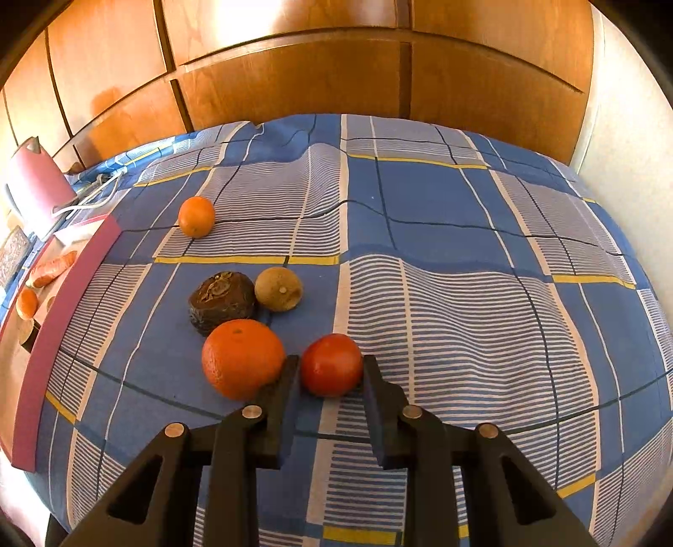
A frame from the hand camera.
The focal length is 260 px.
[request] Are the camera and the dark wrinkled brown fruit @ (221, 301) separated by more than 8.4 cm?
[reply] yes
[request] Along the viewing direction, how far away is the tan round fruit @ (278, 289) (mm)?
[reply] Its depth is about 135 mm.
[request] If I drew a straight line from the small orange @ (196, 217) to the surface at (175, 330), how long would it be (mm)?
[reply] About 94 mm.
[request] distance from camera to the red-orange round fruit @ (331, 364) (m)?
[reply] That's 0.105 m.
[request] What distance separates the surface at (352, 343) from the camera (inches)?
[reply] 4.5 in.
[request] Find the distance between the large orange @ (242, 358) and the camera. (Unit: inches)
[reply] Its depth is about 3.9 in.
